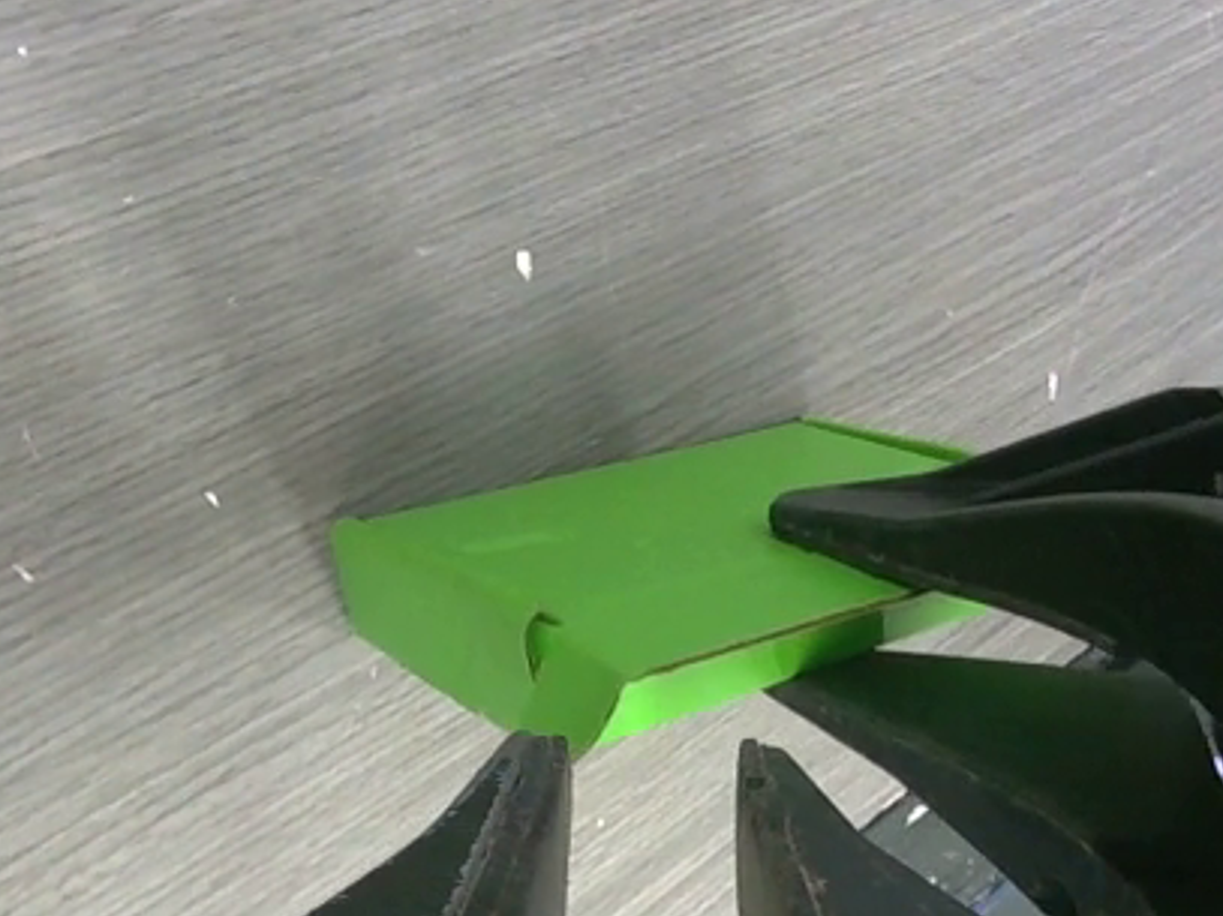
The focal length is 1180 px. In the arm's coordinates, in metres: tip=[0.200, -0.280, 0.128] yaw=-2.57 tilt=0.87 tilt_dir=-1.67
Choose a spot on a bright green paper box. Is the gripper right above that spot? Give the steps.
Bright green paper box: pixel (590, 608)
Spot straight below the gripper: (526, 706)
Gap right in the image ~ 0.016 m
Gap up in the image ~ 0.011 m
Image right, in the arm's axes = (cos(yaw), sin(yaw)) = (cos(-2.57), sin(-2.57)) = (-0.841, -0.541)
Image up, in the arm's axes = (-sin(yaw), cos(yaw)) = (0.541, -0.841)
Move = gap right * image right + gap up * image up = 0.016 * (-0.841, -0.541) + 0.011 * (0.541, -0.841) = (-0.008, -0.018) m
Target = tip + move = (0.200, -0.280) + (-0.008, -0.018) = (0.192, -0.298) m
Length of the move = sqrt((-0.008)**2 + (-0.018)**2) = 0.01970 m
Lined up (within 0.02 m)? 0.01970 < 0.02, so yes
